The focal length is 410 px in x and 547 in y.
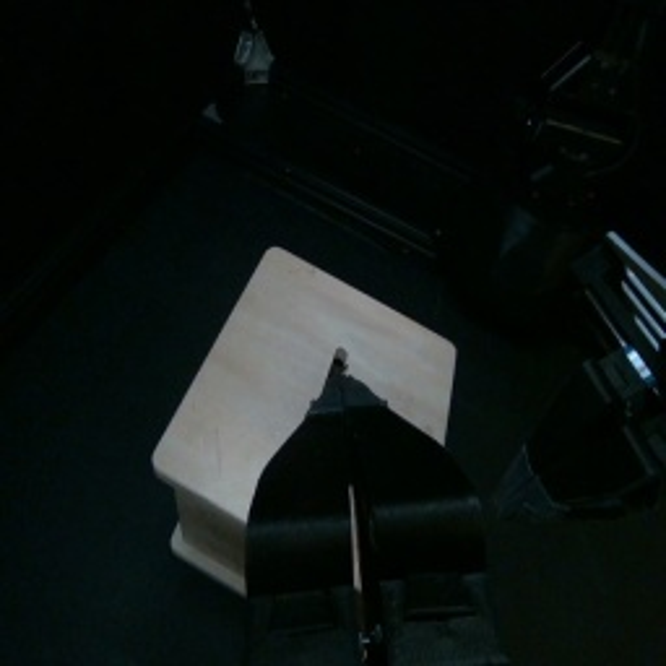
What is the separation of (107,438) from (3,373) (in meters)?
0.102

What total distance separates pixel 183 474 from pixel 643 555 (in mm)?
428

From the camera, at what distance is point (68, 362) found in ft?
1.162

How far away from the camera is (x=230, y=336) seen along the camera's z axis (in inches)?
10.72

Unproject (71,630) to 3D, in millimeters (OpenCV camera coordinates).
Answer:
(-170, 143, 261)

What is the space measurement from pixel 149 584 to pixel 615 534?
0.418m

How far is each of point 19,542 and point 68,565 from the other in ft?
0.121

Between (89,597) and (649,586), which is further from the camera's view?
(649,586)

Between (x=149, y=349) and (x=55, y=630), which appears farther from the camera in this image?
(x=149, y=349)

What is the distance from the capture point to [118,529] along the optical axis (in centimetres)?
29.6

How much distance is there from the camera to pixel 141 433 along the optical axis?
1.104 ft

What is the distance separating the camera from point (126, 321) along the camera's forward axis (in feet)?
1.271

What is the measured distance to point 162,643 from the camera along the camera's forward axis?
10.52 inches

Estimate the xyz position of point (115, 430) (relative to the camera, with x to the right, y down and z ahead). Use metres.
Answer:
(-0.179, 0.058, 0.332)

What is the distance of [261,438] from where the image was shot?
24.3 cm

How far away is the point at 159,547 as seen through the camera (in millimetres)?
297

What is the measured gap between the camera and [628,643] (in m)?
0.342

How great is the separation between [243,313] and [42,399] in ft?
0.627

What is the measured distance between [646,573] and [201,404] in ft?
1.380

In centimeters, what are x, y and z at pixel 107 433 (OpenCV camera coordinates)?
(-18.4, 5.9, 33.0)
